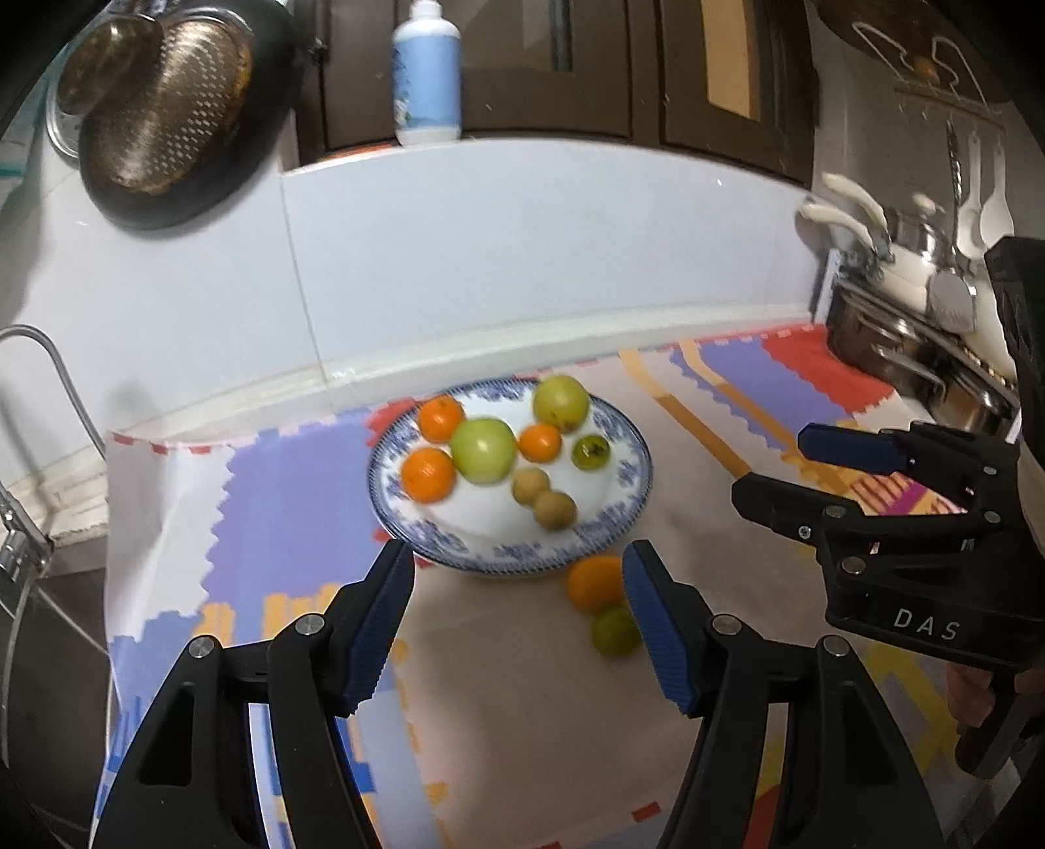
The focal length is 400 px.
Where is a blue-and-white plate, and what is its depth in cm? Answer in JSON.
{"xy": [477, 529], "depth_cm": 26.3}
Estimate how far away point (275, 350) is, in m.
0.321
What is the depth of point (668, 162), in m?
0.324
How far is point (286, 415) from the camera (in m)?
0.347
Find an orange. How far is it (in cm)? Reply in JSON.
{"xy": [430, 473], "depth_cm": 26.7}
